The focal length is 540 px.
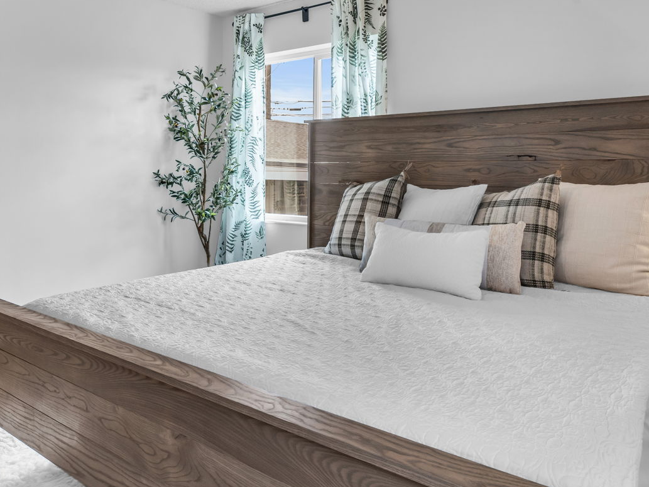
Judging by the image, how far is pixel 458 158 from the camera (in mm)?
3056

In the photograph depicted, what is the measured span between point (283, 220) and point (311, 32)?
1.45m

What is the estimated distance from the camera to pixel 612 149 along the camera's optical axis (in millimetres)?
2613

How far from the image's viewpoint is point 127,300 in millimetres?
1998

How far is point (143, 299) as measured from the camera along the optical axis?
202cm

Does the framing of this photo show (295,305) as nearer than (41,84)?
Yes

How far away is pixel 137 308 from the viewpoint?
1908mm

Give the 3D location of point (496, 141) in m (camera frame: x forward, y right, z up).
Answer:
(2.93, 0.90, 0.56)

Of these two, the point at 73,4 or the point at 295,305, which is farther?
the point at 73,4

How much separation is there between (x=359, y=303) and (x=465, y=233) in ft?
1.85

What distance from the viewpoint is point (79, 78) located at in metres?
3.42

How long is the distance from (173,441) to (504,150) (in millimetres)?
2212

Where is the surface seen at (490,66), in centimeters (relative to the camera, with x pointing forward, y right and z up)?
(312, 95, 104)

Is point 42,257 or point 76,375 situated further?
point 42,257

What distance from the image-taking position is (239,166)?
4245 millimetres

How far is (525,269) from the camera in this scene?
236 cm

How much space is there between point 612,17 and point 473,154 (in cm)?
95

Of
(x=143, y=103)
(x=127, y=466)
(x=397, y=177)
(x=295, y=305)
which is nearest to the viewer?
(x=127, y=466)

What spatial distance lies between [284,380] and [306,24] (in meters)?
3.23

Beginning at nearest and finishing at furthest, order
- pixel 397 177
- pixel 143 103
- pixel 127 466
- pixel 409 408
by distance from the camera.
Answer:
pixel 409 408
pixel 127 466
pixel 397 177
pixel 143 103

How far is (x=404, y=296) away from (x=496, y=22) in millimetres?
1875

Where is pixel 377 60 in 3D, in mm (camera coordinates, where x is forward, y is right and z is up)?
(3468, 342, 1206)

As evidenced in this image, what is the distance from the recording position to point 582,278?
237cm
